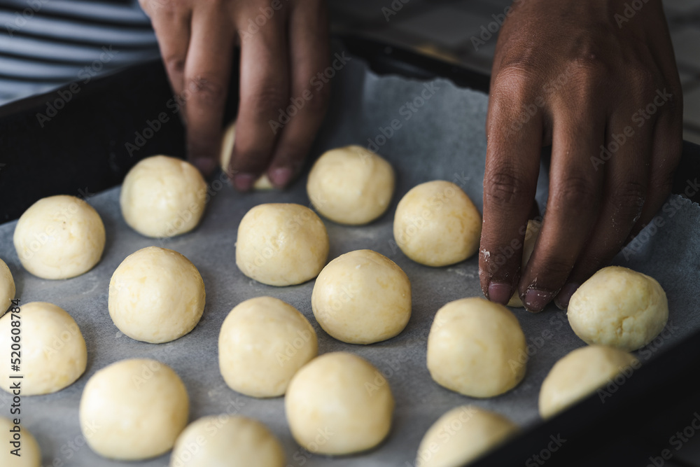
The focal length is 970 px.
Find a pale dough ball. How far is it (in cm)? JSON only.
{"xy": [339, 405], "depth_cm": 37.0}
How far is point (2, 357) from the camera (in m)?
0.402
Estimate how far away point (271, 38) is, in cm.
48.5
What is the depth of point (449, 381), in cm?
39.2
